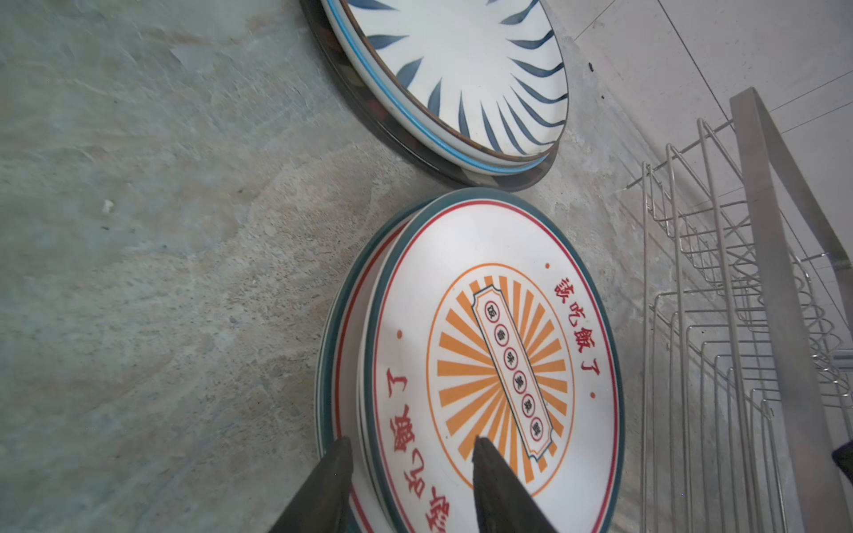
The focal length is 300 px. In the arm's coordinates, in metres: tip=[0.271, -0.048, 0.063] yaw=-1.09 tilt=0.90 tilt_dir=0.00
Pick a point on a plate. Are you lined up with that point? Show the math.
Plate: pixel (487, 324)
Where the gripper would land if lowered vertically: (387, 448)
Error right in the image ≈ 0.063 m
Error up in the image ≈ 0.048 m
Image right, in the arm's axes = (cos(yaw), sin(yaw)) = (cos(-1.09), sin(-1.09)) = (0.462, -0.887)
Image up, in the arm's axes = (-sin(yaw), cos(yaw)) = (0.887, 0.462)
Move = error right × image right + error up × image up = 0.063 × (0.462, -0.887) + 0.048 × (0.887, 0.462) = (0.072, -0.034) m
Target = tip + move = (0.271, -0.048) + (0.072, -0.034) = (0.343, -0.082) m
Length of the move = √(0.072² + (-0.034)²) = 0.080 m
Lined up (within 0.02 m)? 0.080 ≥ 0.02, so no
